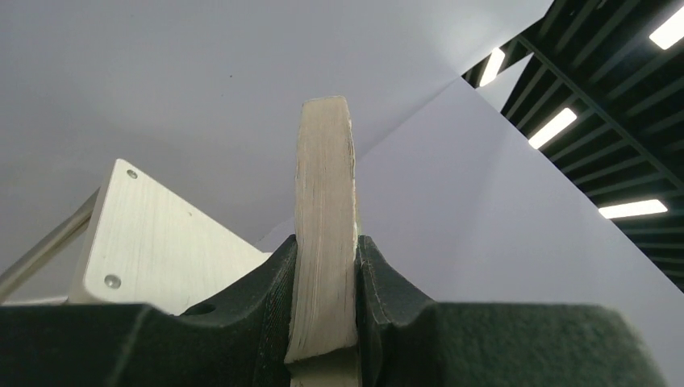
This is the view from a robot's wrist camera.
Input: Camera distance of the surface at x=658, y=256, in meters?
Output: Approximately 2.8 meters.
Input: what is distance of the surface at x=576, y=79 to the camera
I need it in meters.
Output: Approximately 2.4 meters.
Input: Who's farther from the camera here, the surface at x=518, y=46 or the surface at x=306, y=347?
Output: The surface at x=518, y=46.
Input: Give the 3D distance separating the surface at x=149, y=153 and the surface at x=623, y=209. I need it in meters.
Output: Approximately 3.4 meters.
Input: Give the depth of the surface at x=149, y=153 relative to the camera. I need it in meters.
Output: Approximately 0.5 meters.
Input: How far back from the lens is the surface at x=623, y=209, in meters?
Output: Approximately 2.8 meters.
